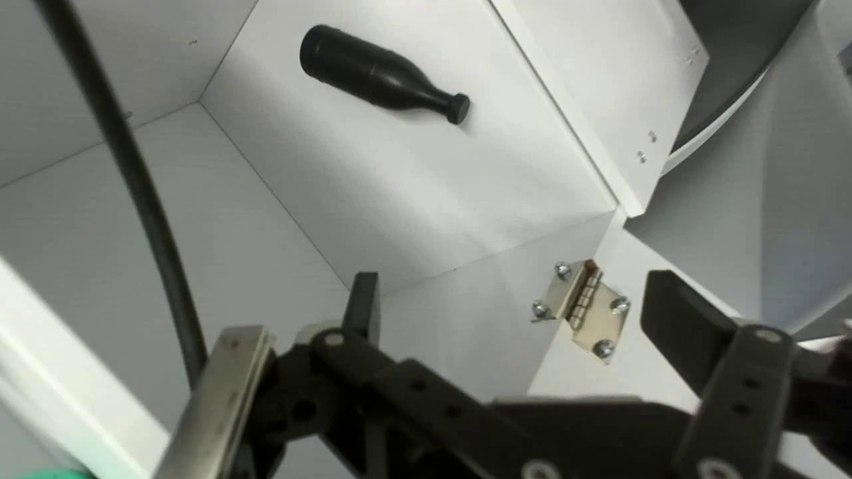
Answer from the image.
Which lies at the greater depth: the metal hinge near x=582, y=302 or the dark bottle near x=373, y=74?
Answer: dark bottle
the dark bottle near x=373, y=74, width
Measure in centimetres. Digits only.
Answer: 3.5
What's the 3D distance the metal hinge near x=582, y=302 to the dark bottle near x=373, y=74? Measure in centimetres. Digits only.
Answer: 17.9
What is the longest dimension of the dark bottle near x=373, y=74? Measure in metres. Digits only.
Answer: 0.113
